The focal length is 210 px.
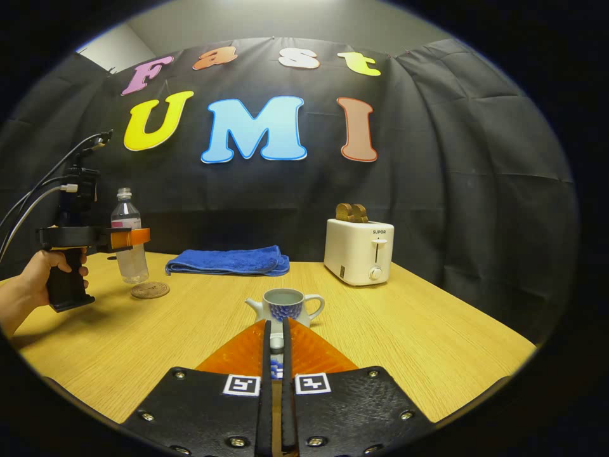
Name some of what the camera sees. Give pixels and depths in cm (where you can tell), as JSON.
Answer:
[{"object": "white toaster", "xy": [358, 251], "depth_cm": 45.8}, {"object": "folded blue cloth", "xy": [226, 260], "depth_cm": 54.2}, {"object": "white teapot", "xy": [286, 306], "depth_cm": 24.1}, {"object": "small teapot lid", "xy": [276, 367]}, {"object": "wooden table", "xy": [425, 343], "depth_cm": 21.5}, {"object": "bottle", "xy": [133, 264], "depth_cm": 26.6}]

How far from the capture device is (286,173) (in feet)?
2.105

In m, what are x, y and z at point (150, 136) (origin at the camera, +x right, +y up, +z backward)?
(-0.557, 0.408, -0.523)

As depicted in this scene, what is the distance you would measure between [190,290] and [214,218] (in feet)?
1.050

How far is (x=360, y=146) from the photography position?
67.7cm

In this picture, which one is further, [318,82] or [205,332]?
[318,82]

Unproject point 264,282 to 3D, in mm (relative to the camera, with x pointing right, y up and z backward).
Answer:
(-97, -154, -484)

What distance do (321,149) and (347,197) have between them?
20.9 cm

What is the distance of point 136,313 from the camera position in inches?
9.23

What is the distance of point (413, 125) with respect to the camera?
2.177 feet

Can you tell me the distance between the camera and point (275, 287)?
457mm

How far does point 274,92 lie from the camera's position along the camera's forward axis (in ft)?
1.980

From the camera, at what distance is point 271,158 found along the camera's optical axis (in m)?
0.626

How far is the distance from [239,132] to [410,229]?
0.729 metres

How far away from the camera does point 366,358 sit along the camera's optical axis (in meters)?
0.203

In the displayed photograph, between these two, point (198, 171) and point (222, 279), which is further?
point (198, 171)

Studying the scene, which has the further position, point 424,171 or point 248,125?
point 424,171

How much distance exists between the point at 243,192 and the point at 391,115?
2.360ft
